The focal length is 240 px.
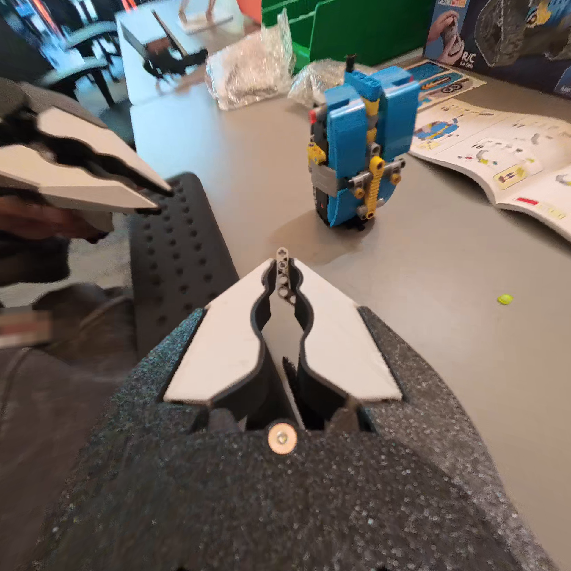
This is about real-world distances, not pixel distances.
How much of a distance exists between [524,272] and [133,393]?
0.276m

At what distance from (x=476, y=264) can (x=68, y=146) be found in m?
0.330

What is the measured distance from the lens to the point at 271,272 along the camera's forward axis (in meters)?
0.122

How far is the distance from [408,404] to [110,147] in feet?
0.728

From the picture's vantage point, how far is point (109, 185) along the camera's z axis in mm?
153

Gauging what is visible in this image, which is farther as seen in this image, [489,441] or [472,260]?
[472,260]

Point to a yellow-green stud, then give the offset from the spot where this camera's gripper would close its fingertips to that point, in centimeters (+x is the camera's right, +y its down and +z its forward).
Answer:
[505, 299], offset (17.3, 2.6, 3.5)

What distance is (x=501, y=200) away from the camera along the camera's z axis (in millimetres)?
234

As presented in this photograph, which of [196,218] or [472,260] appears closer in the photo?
[472,260]

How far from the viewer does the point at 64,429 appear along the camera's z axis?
0.162 metres

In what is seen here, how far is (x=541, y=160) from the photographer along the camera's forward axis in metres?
0.241

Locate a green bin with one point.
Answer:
(355, 28)

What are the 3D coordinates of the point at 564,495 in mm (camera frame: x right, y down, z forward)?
(151, 113, 129)

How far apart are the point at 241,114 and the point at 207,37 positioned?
55.4cm

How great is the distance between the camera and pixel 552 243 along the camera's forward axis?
0.680 feet

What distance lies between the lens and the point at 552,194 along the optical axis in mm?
218

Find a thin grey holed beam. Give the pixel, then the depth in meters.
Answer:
(282, 271), 0.140 meters

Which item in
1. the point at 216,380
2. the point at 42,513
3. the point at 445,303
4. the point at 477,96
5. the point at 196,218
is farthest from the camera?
the point at 477,96

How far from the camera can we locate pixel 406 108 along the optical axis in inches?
6.48

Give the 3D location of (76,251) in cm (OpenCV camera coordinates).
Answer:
(-26.6, -4.3, 30.6)
